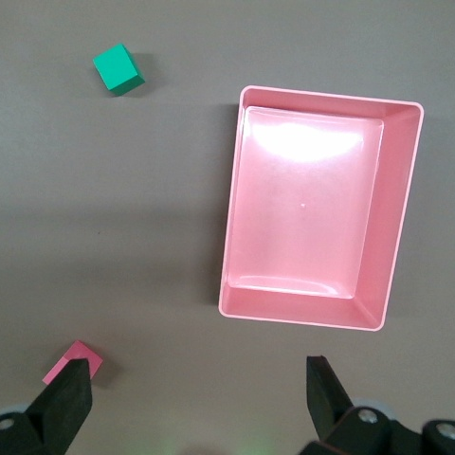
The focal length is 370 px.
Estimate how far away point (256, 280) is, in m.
0.629
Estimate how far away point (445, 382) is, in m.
0.656
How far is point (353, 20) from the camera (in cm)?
54.8
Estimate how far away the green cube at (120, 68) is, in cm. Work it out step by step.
Actual size ≈ 5.3 cm
Opposite edges: (102, 79), (133, 62)
Size in the image = √((133 - 102)² + (79 - 62)²) = 35 px
Depth = focal length × actual size / size in the image = 370 × 5.3 / 35 = 56.0 cm
